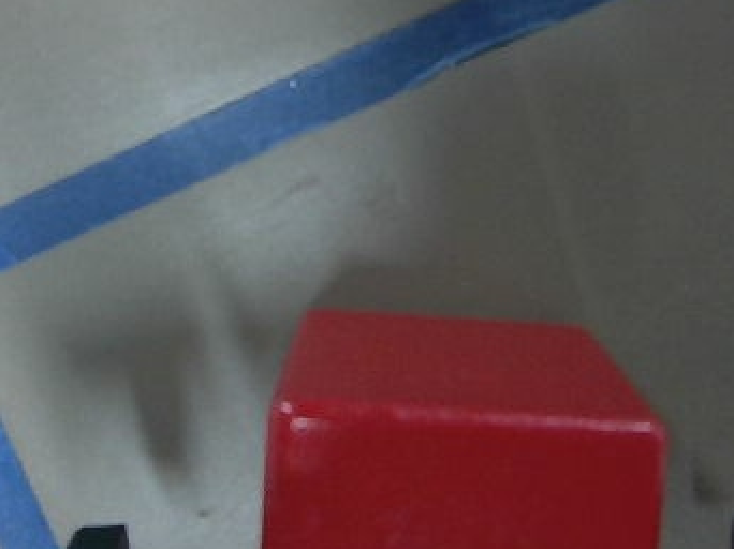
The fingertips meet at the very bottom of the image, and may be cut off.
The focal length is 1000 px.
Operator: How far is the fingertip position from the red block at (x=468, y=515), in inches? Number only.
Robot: 1.7
